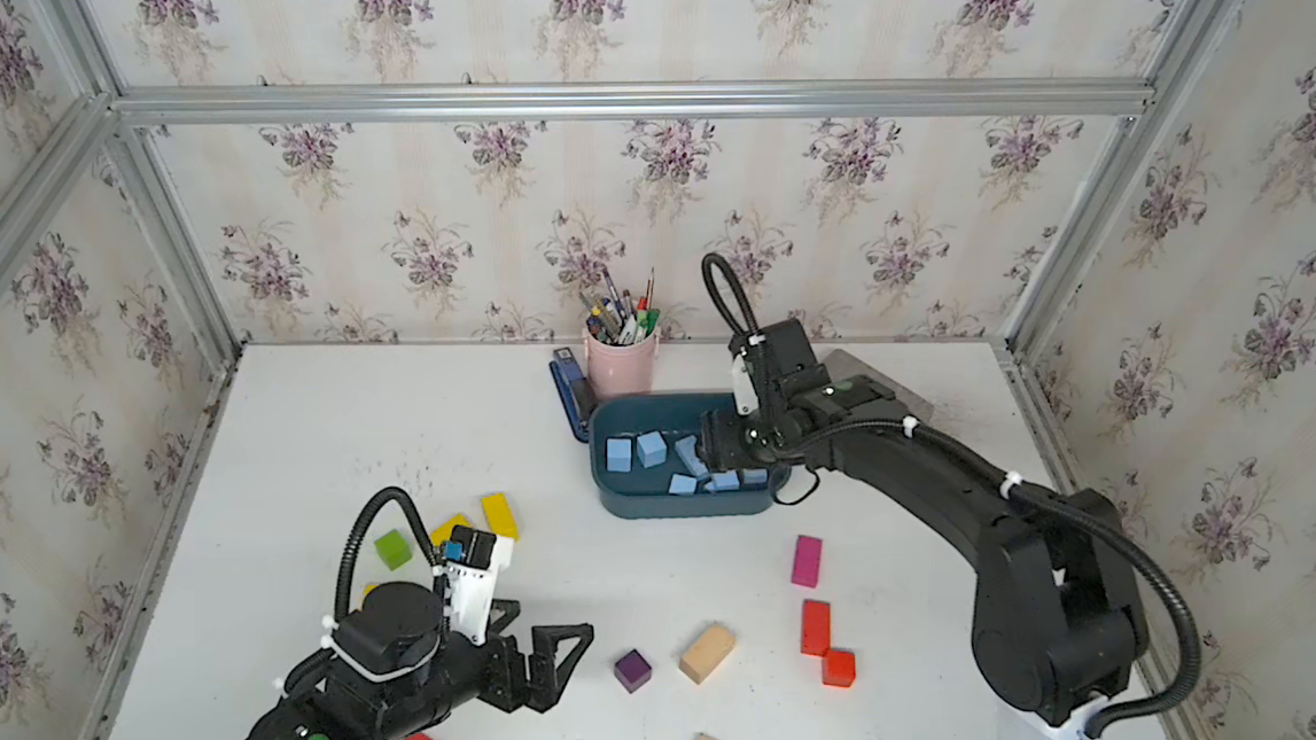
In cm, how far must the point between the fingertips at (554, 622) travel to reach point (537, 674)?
10.1
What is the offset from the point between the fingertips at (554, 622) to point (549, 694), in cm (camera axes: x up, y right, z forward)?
-3.5, 0.1, -9.7
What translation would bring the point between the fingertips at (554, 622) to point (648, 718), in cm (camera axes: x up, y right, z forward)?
-12.8, 9.2, 11.1
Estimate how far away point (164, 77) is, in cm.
94.6
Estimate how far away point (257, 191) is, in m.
1.063
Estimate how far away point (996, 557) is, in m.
0.520
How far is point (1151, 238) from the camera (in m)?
1.017
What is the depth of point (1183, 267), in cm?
96.1
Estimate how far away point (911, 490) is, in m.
0.620
